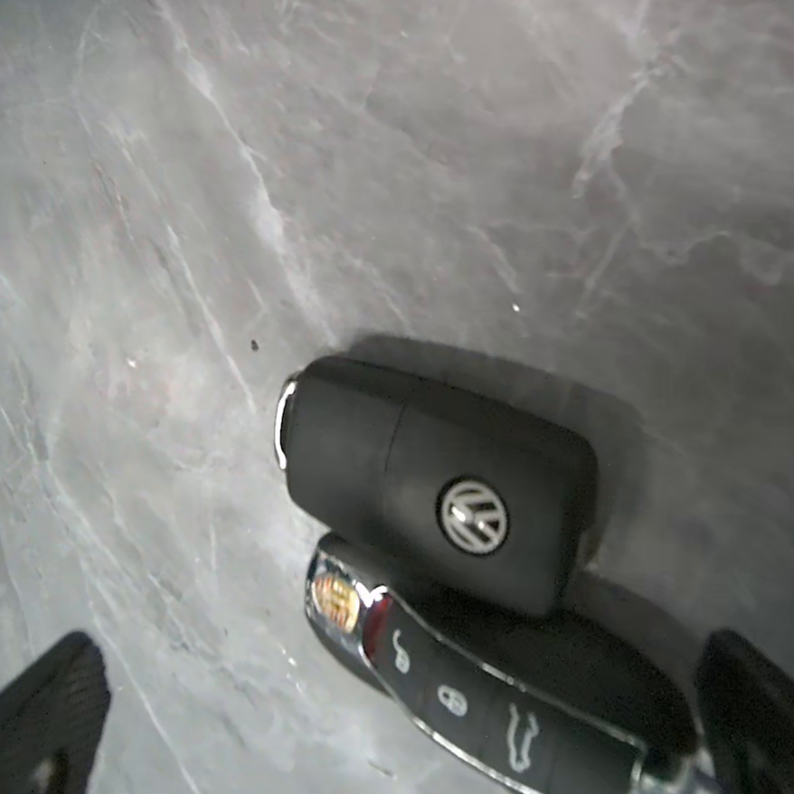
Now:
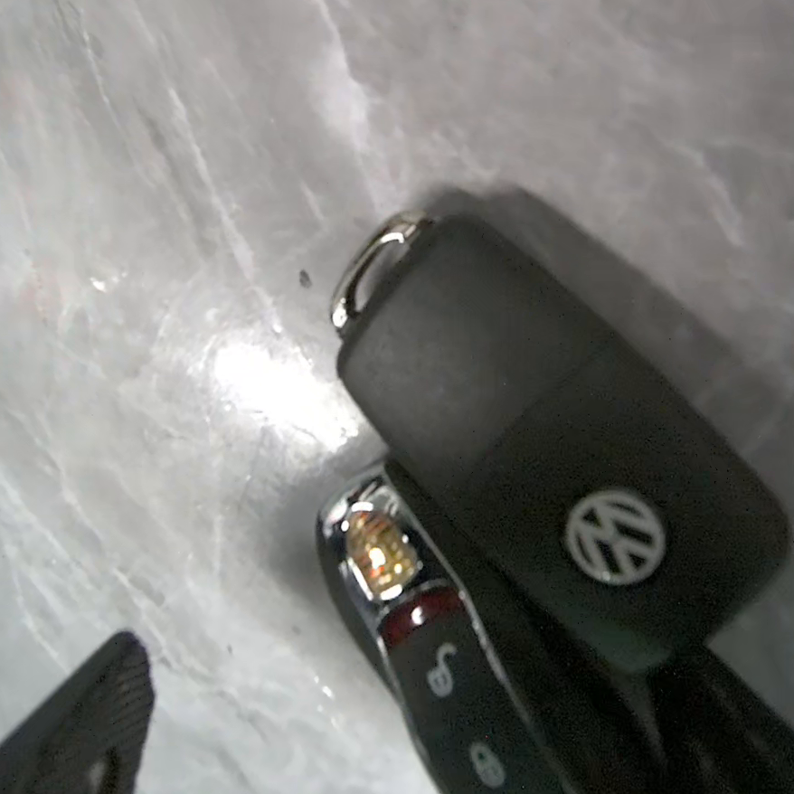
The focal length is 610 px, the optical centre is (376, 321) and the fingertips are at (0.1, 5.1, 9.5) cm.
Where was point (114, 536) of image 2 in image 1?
[148, 548]
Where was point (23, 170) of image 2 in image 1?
[85, 290]
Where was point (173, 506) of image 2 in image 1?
[184, 521]
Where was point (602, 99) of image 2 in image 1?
[420, 202]
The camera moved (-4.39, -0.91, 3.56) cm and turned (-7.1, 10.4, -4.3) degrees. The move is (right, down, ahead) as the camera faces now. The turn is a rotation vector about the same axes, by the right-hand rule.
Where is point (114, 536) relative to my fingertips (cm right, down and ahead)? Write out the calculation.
Match in image 1: (148, 548)
Lens distortion: small
Corrected for the turn = (148, 548) rotated by (7.1, -10.4, 4.3) degrees = (8, 459)
Parallax in x = 8 - 114 = -106 px
Pixels from centre = 8 - 376 = -368 px
Depth = (focal length * move right - pixels from centre * move ahead) / parallax = (610 * (-4.39) - (-368) * 3.56) / (-106) = (-2677.9 - (-1310.08)) / (-106) = -1367.82 / (-106) = 12.9 cm
Right of the camera ~ -5.6 cm
Down from the camera ~ 4.3 cm
From the fingertips = (right, down, depth) - fingertips = (-5.6, 4.3, 12.9) - (0.1, 5.1, 9.5) = (-5.7, -0.8, 3.4) cm
Would the fingertips close on that exact spot? no
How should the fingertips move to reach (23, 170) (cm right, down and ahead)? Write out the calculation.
Match in image 1: (85, 290)
Lens distortion: small
Corrected for the turn = (85, 290) rotated by (7.1, -10.4, 4.3) degrees = (-66, 176)
Parallax in x = -66 - 23 = -89 px
Pixels from centre = -66 - 376 = -442 px
Depth = (focal length * move right - pixels from centre * move ahead) / parallax = (610 * (-4.39) - (-442) * 3.56) / (-89) = (-2677.9 - (-1573.52)) / (-89) = -1104.38 / (-89) = 12.4 cm
Right of the camera ~ -7.2 cm
Down from the camera ~ -2.9 cm
From the fingertips = (right, down, depth) - fingertips = (-7.2, -2.9, 12.4) - (0.1, 5.1, 9.5) = (-7.3, -8.0, 2.9) cm
Would the fingertips close on that exact spot? no
